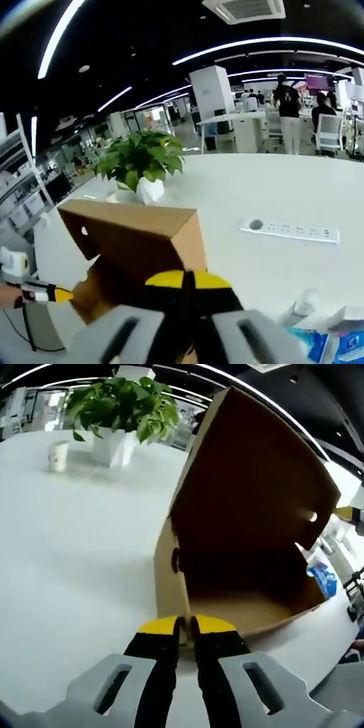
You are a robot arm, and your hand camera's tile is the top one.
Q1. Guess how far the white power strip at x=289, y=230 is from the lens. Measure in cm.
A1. 34.0 centimeters

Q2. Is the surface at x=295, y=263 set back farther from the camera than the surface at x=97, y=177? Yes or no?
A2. no

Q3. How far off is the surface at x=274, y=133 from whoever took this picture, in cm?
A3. 251.0 centimeters

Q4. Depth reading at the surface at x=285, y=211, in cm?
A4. 40.5 centimeters

